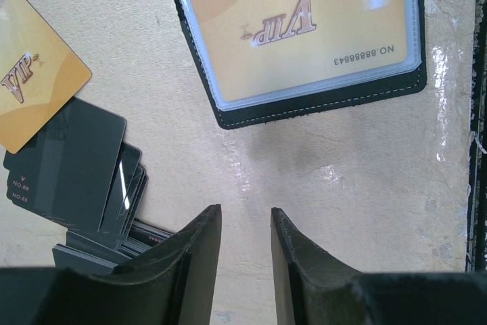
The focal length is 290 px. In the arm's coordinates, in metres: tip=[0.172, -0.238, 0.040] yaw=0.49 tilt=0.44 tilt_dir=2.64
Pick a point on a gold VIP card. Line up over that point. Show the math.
Gold VIP card: pixel (30, 74)
Going straight down, the gripper lands at: (260, 180)
Offset right in the image ≈ -0.137 m
Offset up in the image ≈ 0.057 m
Image right, in the arm's axes = (cos(yaw), sin(yaw)) = (cos(0.49), sin(0.49)) = (0.882, 0.471)
Image up, in the arm's axes = (-sin(yaw), cos(yaw)) = (-0.471, 0.882)
Move = offset right × image right + offset up × image up = -0.137 × (0.882, 0.471) + 0.057 × (-0.471, 0.882) = (-0.148, -0.014) m
Target = tip + move = (0.172, -0.238) + (-0.148, -0.014) = (0.024, -0.252) m
Length of the move = √((-0.148)² + (-0.014)²) = 0.149 m
Lined up before the move (within 0.02 m)? 0.149 ≥ 0.02, so no
